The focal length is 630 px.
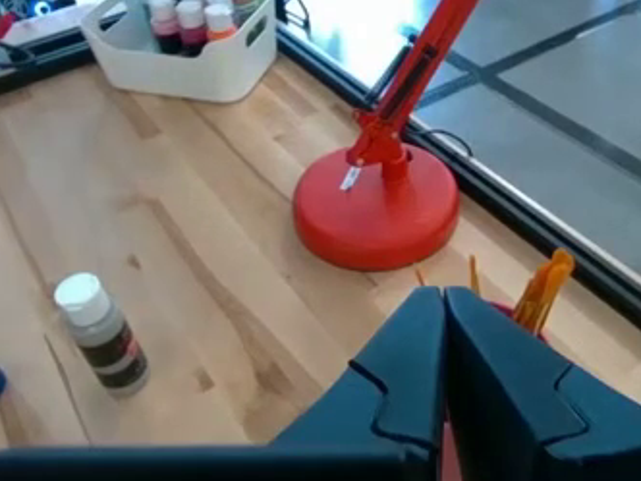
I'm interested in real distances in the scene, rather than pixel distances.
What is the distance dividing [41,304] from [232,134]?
25.2 cm

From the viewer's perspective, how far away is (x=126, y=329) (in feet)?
1.439

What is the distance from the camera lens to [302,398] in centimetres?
44.5

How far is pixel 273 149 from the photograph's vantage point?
65.1 cm

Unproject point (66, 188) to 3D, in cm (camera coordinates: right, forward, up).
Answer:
(-24.4, 64.2, 5.2)

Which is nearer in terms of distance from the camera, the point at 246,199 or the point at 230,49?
the point at 246,199

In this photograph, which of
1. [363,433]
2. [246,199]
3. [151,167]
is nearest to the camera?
[363,433]

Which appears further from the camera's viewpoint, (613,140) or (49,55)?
(613,140)

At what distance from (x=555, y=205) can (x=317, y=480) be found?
1.814 meters

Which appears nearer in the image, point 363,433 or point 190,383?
point 363,433

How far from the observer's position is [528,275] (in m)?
0.495

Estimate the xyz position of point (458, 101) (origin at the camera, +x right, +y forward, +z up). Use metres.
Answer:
(0.480, 2.125, 0.482)

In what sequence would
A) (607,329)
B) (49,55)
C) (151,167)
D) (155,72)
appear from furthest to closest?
(49,55)
(155,72)
(151,167)
(607,329)

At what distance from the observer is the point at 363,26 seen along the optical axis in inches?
101.79

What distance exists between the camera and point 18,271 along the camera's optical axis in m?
0.568

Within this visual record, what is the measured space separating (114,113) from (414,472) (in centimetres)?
74.8

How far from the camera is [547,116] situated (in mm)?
2006

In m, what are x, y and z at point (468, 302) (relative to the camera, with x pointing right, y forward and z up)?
(0.023, 0.097, -0.010)

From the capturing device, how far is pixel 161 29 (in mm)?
709

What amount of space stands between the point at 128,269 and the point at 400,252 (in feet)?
0.757

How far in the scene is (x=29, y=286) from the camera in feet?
1.816

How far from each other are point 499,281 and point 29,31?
717 mm

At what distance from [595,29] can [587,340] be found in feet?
7.594
